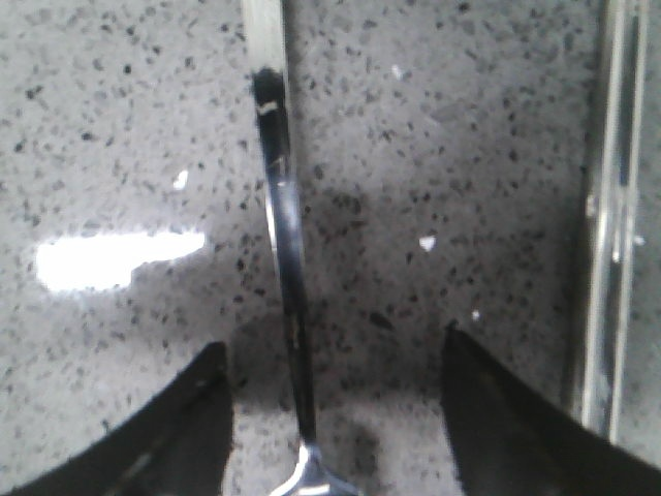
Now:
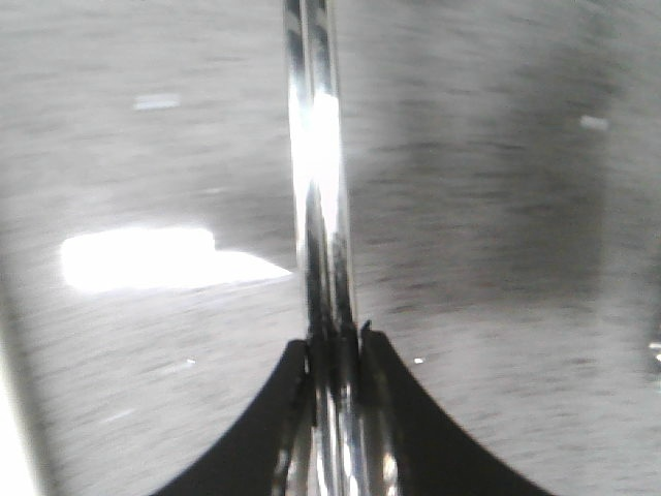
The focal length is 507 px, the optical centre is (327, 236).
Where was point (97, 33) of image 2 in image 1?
[15, 97]
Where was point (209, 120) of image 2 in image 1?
[179, 209]
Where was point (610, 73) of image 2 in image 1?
out of view
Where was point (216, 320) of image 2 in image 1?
hidden
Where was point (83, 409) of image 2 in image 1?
out of view
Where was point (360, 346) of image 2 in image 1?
on the gripper
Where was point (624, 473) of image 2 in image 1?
out of view
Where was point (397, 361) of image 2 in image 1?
on the gripper
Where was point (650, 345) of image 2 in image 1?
out of view
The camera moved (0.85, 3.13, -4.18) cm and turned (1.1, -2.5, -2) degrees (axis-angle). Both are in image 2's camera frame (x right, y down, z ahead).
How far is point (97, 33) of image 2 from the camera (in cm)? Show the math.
Same point in image 1: (15, 97)
Lens distortion: small
Without the rotation = (15, 97) rotated by (-1.1, 2.5, 2) degrees = (51, 101)
Parallax in y = 101 - 33 = 68 px
Pixels from centre = 101 - 236 = -135 px
Depth = (focal length * move down - pixels from centre * move ahead) / parallax = (507 * 3.13 - (-135) * (-4.18)) / 68 = (1586.91 - 564.3) / 68 = 1022.61 / 68 = 15.0 cm
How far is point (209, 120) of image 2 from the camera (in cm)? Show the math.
Same point in image 1: (179, 209)
Lens distortion: small
Without the rotation = (179, 209) rotated by (-1.1, 2.5, 2) degrees = (204, 214)
Parallax in y = 214 - 120 = 94 px
Pixels from centre = 214 - 236 = -22 px
Depth = (focal length * move down - pixels from centre * move ahead) / parallax = (507 * 3.13 - (-22) * (-4.18)) / 94 = (1586.91 - 91.96) / 94 = 1494.95 / 94 = 15.9 cm
